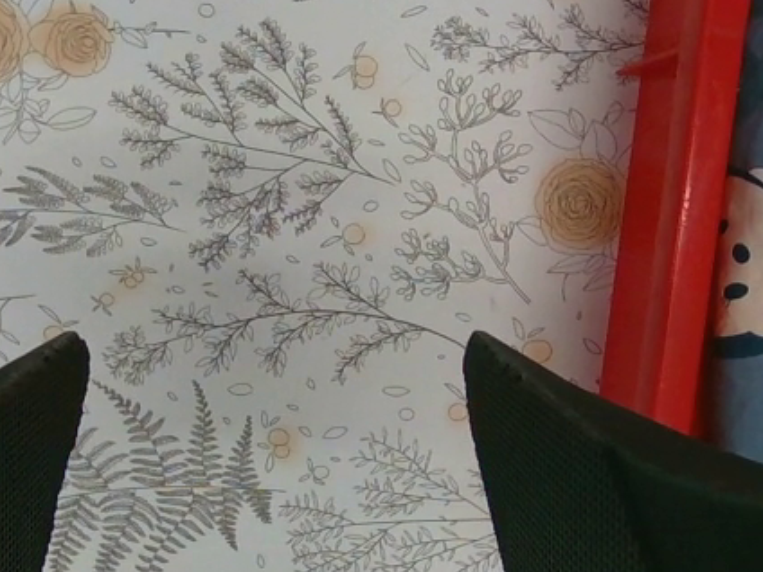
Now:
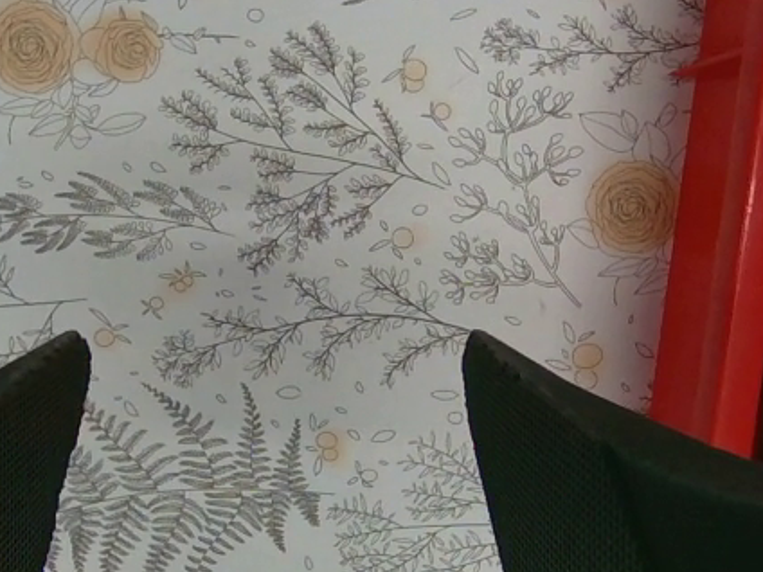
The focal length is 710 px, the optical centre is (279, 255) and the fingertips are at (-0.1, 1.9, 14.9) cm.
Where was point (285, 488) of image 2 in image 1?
[237, 486]
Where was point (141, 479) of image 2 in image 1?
[91, 477]
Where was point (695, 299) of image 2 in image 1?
[639, 295]
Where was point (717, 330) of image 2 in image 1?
[655, 324]
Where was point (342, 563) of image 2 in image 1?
[295, 561]
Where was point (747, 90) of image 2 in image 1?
[683, 87]
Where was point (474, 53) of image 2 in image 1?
[424, 50]
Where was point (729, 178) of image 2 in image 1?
[667, 174]
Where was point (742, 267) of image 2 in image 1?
[679, 262]
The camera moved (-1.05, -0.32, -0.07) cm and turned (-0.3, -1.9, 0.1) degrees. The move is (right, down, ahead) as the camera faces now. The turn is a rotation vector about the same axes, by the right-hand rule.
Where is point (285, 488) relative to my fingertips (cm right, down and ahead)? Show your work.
Match in image 1: (237, 486)
Lens distortion: small
Corrected for the turn = (237, 486) rotated by (0.3, 1.9, -0.1) degrees = (261, 482)
Disparity in x = 261 - 285 = -24 px
Pixels from centre = 261 - 279 = -18 px
Depth = (focal length * move right - pixels from centre * move ahead) / disparity = (710 * (-1.05) - (-18) * (-0.07)) / (-24) = (-745.5 - 1.26) / (-24) = -746.76 / (-24) = 31.1 cm
Right of the camera = (x - centre x) * depth / focal length = (285 - 279) * 31.1 / 710 = 0.3 cm
Down from the camera = (y - centre y) * depth / focal length = (488 - 255) * 31.1 / 710 = 10.2 cm
Offset = (right, down, depth) - fingertips = (0.3, 10.2, 31.1) - (-0.1, 1.9, 14.9) = (0.4, 8.3, 16.2) cm
If I closed now, would that point be between the fingertips? no
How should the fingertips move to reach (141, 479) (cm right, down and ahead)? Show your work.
Match in image 1: (91, 477)
Lens distortion: small
Corrected for the turn = (91, 477) rotated by (0.3, 1.9, -0.1) degrees = (117, 471)
Disparity in x = 117 - 141 = -24 px
Pixels from centre = 117 - 279 = -162 px
Depth = (focal length * move right - pixels from centre * move ahead) / disparity = (710 * (-1.05) - (-162) * (-0.07)) / (-24) = (-745.5 - 11.34) / (-24) = -756.84 / (-24) = 31.5 cm
Right of the camera = (x - centre x) * depth / focal length = (141 - 279) * 31.5 / 710 = -6.1 cm
Down from the camera = (y - centre y) * depth / focal length = (479 - 255) * 31.5 / 710 = 9.9 cm
Offset = (right, down, depth) - fingertips = (-6.1, 9.9, 31.5) - (-0.1, 1.9, 14.9) = (-6.0, 8.0, 16.6) cm
If I closed now, would that point be between the fingertips? no
